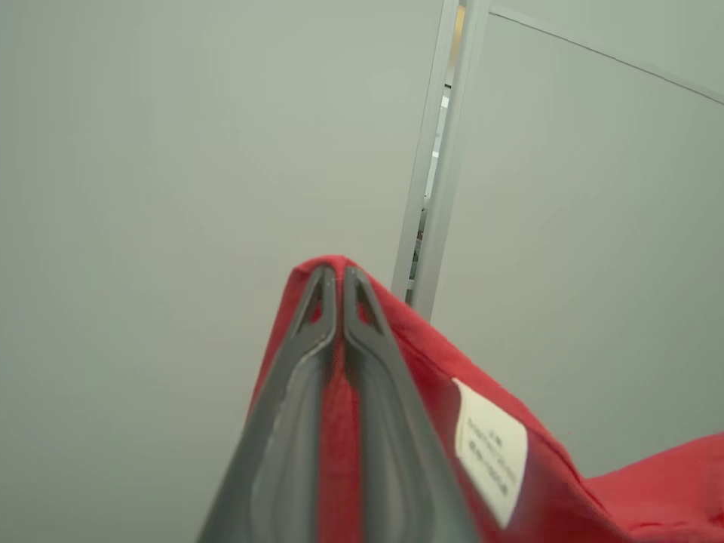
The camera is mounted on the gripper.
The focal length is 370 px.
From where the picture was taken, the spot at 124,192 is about 48 cm away.
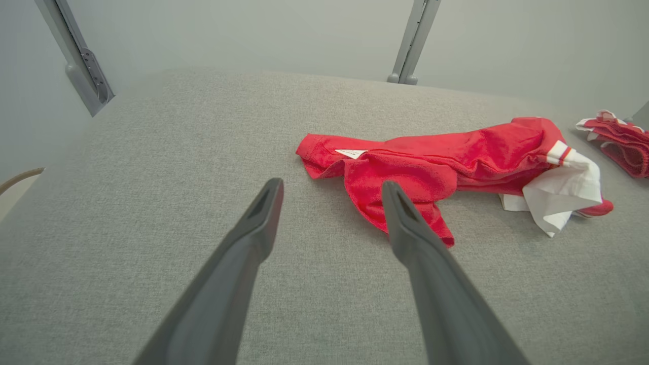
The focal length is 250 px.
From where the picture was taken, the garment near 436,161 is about 24 cm away.
